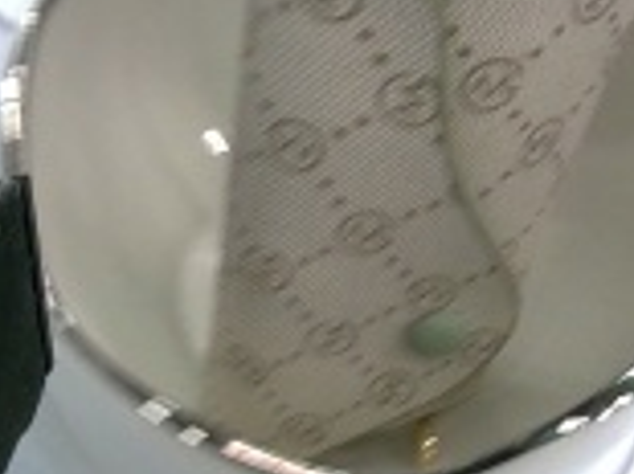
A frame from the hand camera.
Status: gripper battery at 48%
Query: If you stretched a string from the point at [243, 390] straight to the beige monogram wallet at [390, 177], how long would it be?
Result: About 0.055 m
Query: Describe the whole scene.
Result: A beige item printed with circular monograms and dashed lines sits inside a round, shiny-rimmed container. There is a pale green spot on the patterned surface and a small gold-colored piece near the bottom. A dark object shows at the left edge.
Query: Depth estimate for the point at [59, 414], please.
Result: About 0.196 m
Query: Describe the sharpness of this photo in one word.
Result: Blurry
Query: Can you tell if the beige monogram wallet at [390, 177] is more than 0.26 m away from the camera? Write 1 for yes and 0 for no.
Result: 0
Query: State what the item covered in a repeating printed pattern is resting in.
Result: A shiny-rimmed round container
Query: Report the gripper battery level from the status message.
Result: 48%
